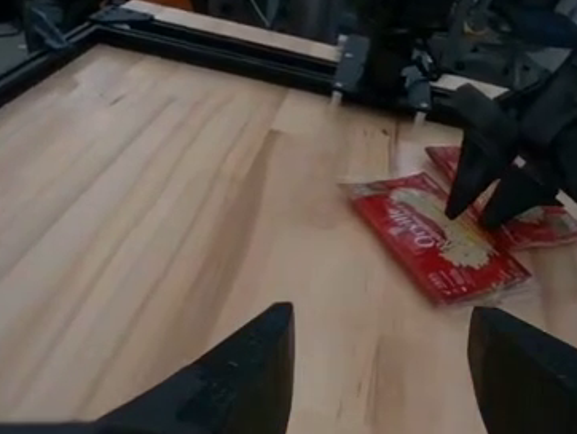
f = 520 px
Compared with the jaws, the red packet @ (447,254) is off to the right.
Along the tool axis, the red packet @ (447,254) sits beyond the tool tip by 0.307 metres.
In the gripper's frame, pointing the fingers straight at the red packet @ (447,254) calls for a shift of 0.076 metres to the right and 0.103 metres down.
